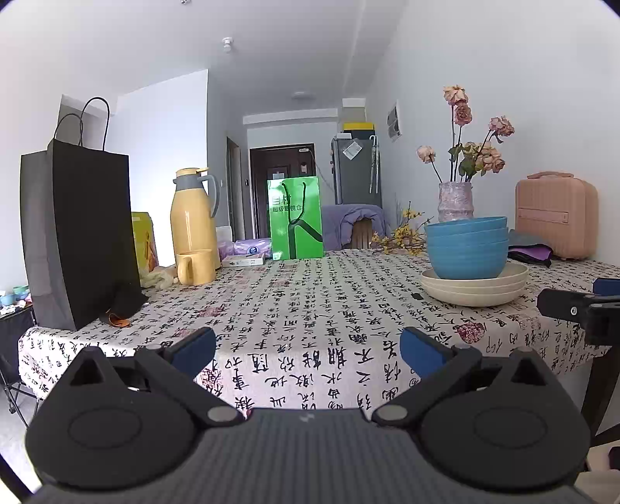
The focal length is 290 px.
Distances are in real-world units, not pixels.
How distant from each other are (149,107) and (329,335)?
144.14 inches

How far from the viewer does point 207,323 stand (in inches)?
15.94

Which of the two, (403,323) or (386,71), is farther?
(386,71)

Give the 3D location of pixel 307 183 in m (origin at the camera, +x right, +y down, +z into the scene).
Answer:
(-0.003, -0.244, 0.923)

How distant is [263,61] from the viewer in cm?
271.9

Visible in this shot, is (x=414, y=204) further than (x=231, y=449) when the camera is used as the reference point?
Yes

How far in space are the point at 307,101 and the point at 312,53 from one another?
146.0 cm

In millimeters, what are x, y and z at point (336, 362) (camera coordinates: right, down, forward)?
(31, 115, 306)

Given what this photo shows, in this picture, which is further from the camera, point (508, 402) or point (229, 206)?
point (229, 206)

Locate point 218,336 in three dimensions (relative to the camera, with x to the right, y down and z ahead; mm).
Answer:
(-118, 103, 358)

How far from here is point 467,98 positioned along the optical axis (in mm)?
698

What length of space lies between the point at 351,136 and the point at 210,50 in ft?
6.425

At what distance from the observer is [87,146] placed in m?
2.823

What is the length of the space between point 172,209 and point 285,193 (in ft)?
1.196

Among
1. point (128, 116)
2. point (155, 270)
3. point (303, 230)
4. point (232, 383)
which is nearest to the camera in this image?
point (232, 383)

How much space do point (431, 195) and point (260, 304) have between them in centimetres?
180.2

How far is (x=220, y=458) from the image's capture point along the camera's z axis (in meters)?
0.044

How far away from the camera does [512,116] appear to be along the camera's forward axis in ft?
2.820

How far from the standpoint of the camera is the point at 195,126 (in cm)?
283.3

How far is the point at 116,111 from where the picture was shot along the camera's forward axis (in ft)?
9.099

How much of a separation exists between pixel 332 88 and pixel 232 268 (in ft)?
12.062

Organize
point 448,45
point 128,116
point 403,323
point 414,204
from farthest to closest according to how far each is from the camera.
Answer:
point 128,116 > point 414,204 > point 448,45 > point 403,323

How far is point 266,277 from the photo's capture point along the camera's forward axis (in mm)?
703
